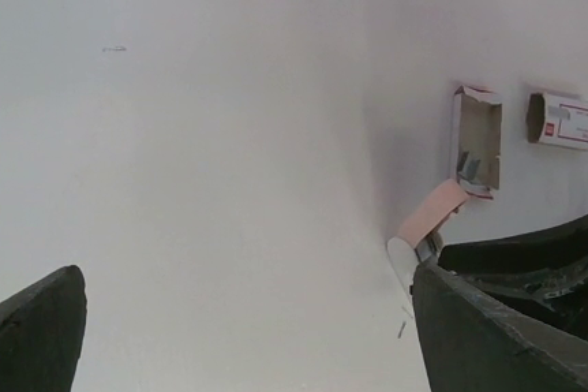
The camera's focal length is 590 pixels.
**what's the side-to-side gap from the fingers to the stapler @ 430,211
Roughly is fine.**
My estimate is 104 mm to the right.

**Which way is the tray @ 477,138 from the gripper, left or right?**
For the tray @ 477,138, it's right.

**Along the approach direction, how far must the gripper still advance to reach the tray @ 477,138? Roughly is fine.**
I'd say 233 mm.

